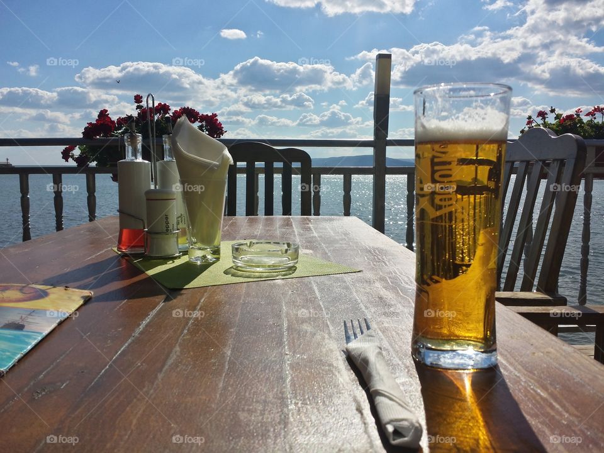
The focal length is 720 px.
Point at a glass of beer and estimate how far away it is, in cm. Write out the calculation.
Pixel: (457, 221)
Opposite edges: (452, 367), (462, 83)
Span in the image = sqrt((462 - 452)**2 + (367 - 83)**2) = 284 px
True span ~ 26.3 cm
Distance from the camera = focal length * true span / span in the image = 720 * 26.3 / 284 = 66.7 cm
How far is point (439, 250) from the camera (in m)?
0.675
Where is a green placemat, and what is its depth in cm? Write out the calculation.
Pixel: (226, 271)
Opposite edges: (115, 250), (358, 269)
Span in the image = sqrt((358 - 115)**2 + (269 - 250)**2) = 244 px
True span ~ 33.8 cm
Distance from the camera = focal length * true span / span in the image = 720 * 33.8 / 244 = 99.7 cm
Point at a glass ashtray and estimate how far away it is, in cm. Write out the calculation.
Pixel: (265, 255)
Opposite edges: (233, 255), (297, 255)
Span in the image = 297 - 233 = 64 px
True span ~ 9.2 cm
Distance from the camera = focal length * true span / span in the image = 720 * 9.2 / 64 = 103.5 cm
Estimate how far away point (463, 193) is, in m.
0.661
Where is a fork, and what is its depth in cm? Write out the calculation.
Pixel: (382, 385)
Opposite edges: (350, 320), (412, 447)
Span in the image = sqrt((412 - 350)**2 + (447 - 320)**2) = 141 px
True span ~ 12.0 cm
Distance from the camera = focal length * true span / span in the image = 720 * 12.0 / 141 = 61.3 cm
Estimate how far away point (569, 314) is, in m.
0.924
